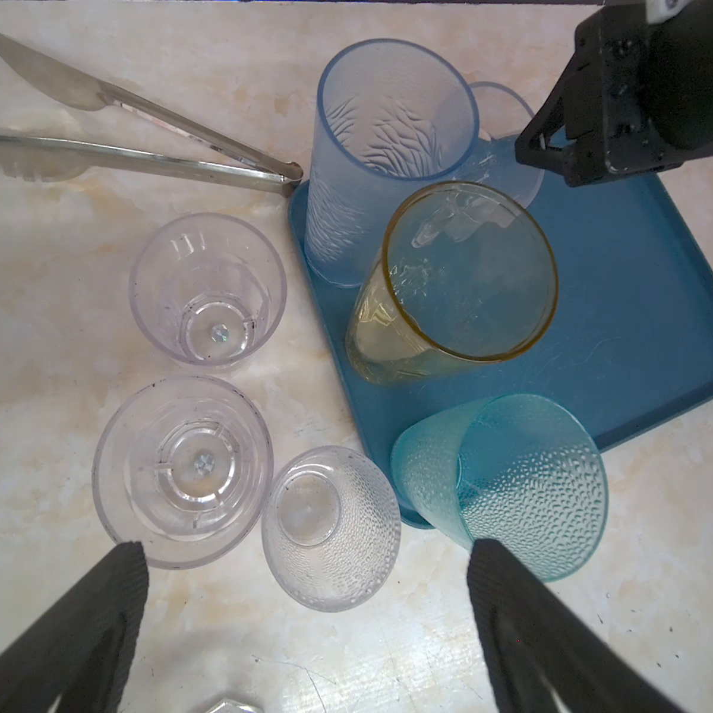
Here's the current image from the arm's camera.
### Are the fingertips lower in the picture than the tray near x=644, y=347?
yes

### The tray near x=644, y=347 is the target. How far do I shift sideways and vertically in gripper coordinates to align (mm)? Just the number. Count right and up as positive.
[304, -77]

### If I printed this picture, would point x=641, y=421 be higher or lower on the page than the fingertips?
higher

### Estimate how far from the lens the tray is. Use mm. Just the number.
355

